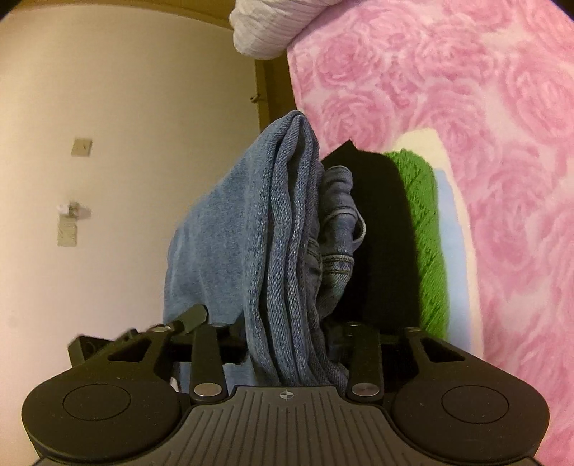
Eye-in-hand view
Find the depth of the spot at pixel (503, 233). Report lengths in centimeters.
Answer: That's 19.0 cm.
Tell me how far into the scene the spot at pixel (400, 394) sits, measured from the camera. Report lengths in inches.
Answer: The camera is 2.2 in from the spot at pixel (400, 394).
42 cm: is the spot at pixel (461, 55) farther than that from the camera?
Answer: No.
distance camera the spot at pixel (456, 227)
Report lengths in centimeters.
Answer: About 22.8 cm from the camera.
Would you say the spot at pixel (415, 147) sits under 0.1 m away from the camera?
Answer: No.
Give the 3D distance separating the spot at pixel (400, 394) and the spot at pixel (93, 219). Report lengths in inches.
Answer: That's roughly 46.6 in.
